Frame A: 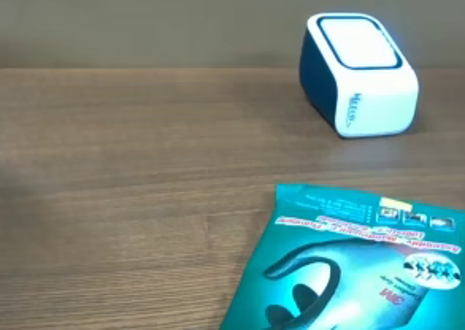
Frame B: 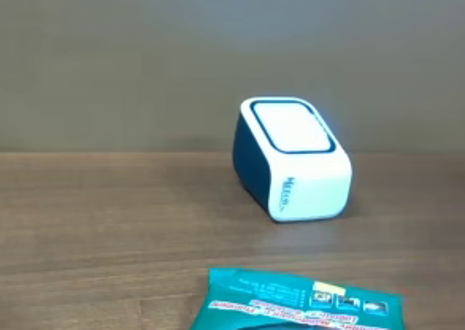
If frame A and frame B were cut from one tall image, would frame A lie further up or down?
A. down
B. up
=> A
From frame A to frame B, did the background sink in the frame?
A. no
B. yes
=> B
